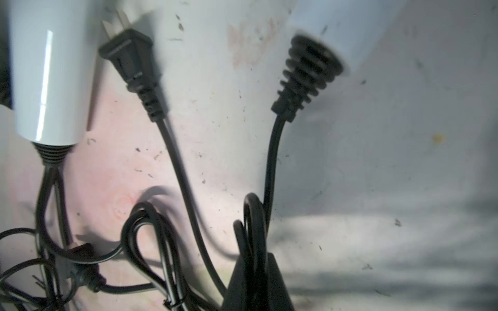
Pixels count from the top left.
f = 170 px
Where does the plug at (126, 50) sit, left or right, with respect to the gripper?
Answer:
Left, that's it.
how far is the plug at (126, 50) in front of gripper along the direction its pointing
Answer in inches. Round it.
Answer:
Looks like 2in.
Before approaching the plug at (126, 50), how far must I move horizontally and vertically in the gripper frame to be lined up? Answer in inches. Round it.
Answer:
It's 3in left and 4in up.
